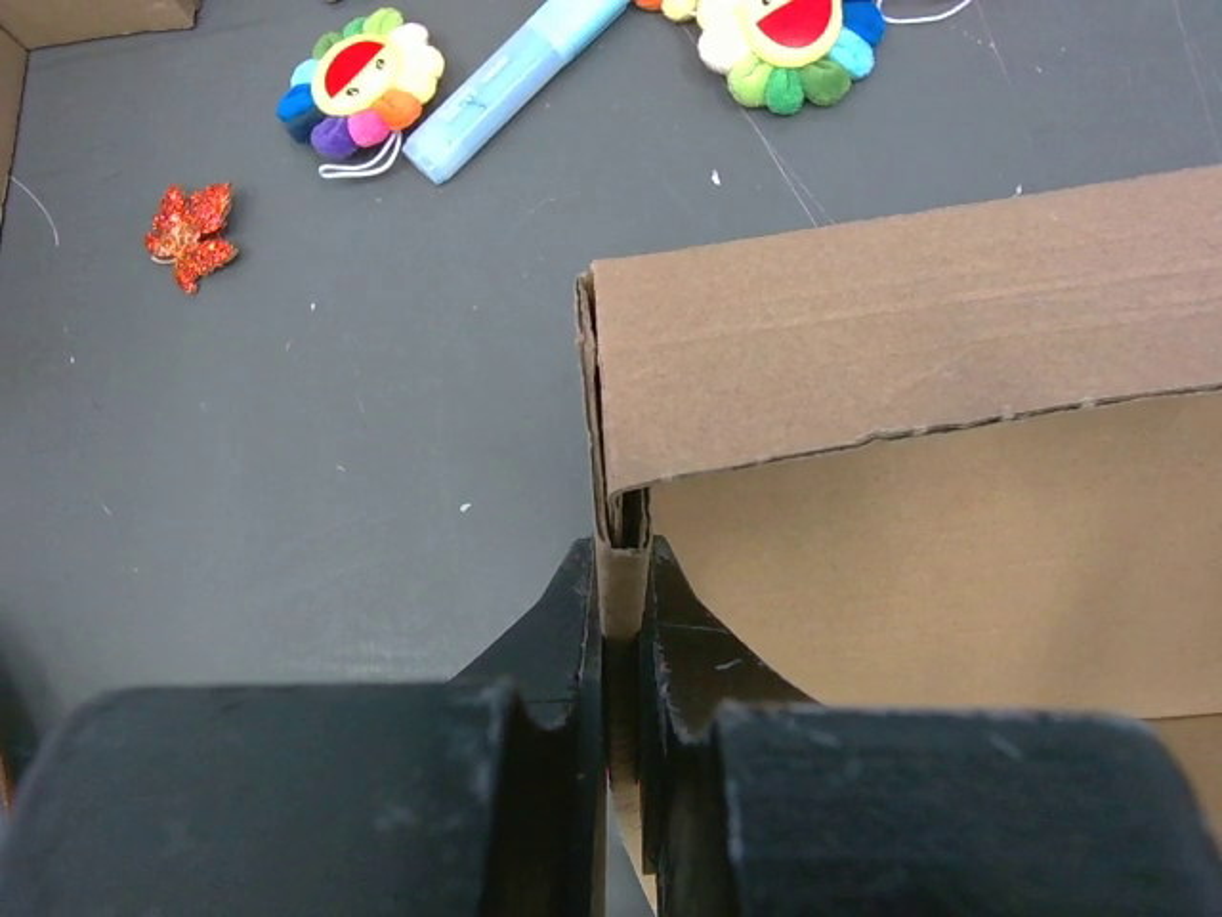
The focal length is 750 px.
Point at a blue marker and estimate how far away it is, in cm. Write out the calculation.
Location: (562, 27)
Edges: (493, 54), (532, 94)
Apparent size = sqrt((532 - 493)^2 + (94 - 54)^2) = 56 px
Actual size ≈ 2.2 cm
Depth = focal length * actual size / apparent size = 750 * 2.2 / 56 = 29.5 cm
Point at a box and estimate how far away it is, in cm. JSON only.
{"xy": [821, 486], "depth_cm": 16.9}
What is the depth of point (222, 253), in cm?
30.0
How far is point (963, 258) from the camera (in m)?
0.109
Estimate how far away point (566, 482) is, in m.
0.271
